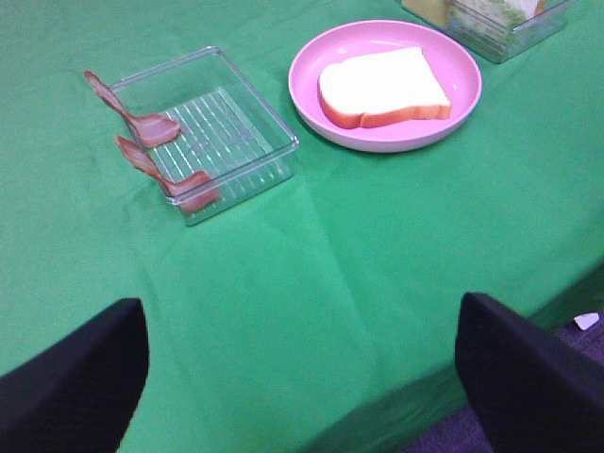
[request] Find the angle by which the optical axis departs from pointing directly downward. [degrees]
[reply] 35
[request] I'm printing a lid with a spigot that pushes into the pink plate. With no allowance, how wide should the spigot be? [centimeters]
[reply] 18.9
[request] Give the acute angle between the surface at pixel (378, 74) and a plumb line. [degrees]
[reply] 88
